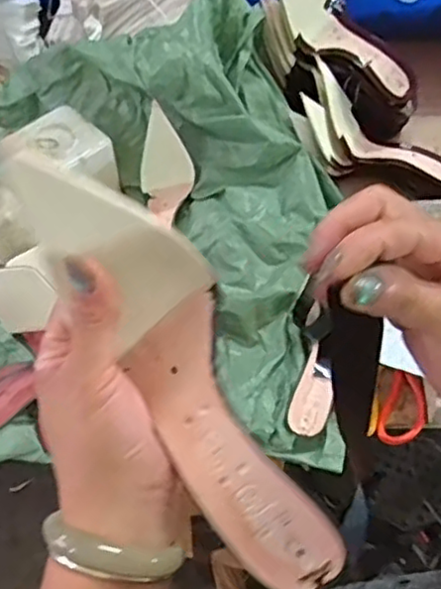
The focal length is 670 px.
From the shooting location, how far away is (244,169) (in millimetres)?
929

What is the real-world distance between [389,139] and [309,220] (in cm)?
20.8

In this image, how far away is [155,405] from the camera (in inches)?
13.07

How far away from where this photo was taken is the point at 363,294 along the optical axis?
0.908ft

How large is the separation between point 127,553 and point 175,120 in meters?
0.709

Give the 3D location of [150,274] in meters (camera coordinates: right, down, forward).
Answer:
(-0.031, -0.007, 0.306)

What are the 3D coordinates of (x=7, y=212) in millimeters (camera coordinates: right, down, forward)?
(-274, -99, 899)

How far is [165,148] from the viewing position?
3.089ft

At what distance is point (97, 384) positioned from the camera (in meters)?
0.306

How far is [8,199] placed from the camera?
0.892 meters

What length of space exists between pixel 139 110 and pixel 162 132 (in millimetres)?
52

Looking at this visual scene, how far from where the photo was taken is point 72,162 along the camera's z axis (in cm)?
90.2

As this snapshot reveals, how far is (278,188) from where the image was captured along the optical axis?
3.004 feet

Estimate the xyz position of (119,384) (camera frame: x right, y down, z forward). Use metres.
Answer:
(-0.047, 0.043, 0.312)

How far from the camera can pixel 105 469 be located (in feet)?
0.978
